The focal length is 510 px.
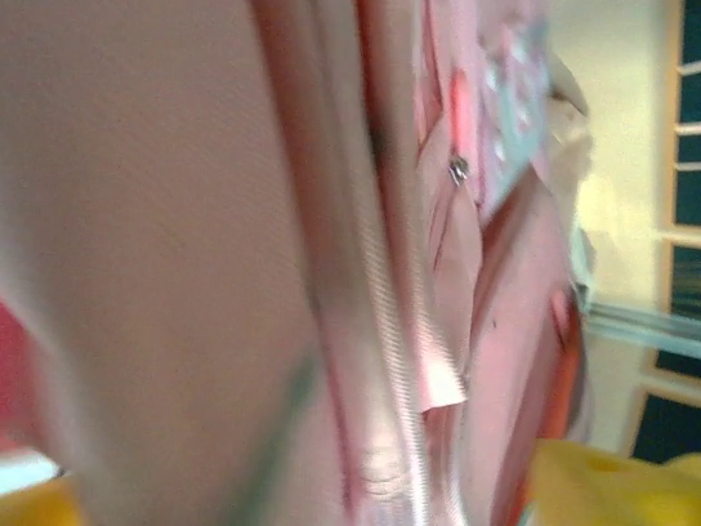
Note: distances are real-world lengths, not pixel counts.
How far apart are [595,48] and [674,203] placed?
229mm

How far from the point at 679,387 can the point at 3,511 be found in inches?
35.75

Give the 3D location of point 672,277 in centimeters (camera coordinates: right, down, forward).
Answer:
(45.0, 2.1, 69.6)

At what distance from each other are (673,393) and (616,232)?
0.994ft

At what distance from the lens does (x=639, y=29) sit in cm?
41.5

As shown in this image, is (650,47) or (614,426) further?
(614,426)

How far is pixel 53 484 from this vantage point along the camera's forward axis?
0.071m

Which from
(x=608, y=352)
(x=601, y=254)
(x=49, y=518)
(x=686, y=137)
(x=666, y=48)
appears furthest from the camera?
(x=608, y=352)

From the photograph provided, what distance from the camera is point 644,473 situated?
0.075 metres

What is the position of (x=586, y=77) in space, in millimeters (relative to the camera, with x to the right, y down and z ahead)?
(223, -174, 477)

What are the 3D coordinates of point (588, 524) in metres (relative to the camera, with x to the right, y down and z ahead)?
(0.034, 0.037, 0.070)

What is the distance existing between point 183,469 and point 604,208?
0.659 metres

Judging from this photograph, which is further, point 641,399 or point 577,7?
point 641,399

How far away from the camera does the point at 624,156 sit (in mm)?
542

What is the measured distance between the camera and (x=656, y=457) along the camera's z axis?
2.407 feet

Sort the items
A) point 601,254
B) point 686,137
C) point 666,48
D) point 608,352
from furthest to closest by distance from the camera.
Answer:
1. point 608,352
2. point 601,254
3. point 686,137
4. point 666,48

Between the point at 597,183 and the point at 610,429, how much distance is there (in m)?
0.416

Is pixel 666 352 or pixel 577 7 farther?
pixel 666 352

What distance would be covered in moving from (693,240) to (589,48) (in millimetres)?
309

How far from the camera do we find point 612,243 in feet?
2.250

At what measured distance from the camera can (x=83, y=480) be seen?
0.072 metres

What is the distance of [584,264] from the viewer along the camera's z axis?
2.448 feet

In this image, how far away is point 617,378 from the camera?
81.0 centimetres
